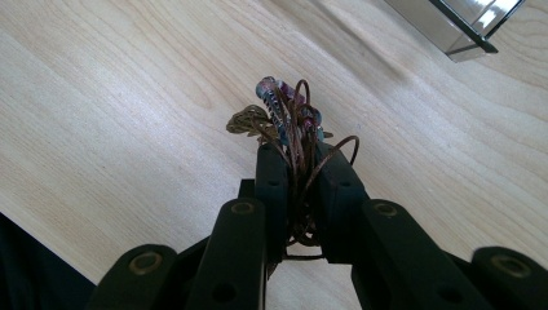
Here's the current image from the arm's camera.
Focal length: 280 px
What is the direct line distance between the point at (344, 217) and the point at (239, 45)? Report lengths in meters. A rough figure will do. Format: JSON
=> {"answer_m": 0.12}
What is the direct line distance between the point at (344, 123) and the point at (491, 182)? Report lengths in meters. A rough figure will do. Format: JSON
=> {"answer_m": 0.09}
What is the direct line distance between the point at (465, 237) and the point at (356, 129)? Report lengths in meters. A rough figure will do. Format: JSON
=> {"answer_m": 0.09}
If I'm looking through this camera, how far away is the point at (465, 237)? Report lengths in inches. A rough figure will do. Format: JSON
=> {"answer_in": 7}
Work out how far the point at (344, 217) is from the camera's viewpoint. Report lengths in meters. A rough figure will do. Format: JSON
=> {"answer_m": 0.08}
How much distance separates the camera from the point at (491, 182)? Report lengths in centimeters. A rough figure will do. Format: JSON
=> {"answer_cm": 17}
